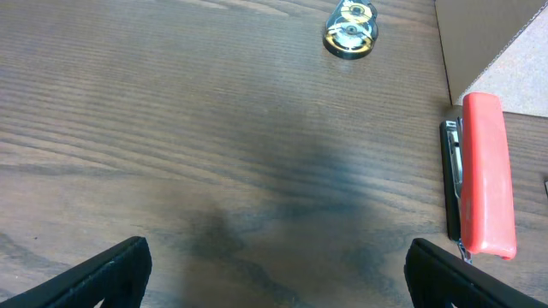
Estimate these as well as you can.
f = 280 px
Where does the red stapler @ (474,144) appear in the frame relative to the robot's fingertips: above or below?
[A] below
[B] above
B
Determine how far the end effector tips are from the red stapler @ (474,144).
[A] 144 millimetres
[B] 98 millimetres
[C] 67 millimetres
A
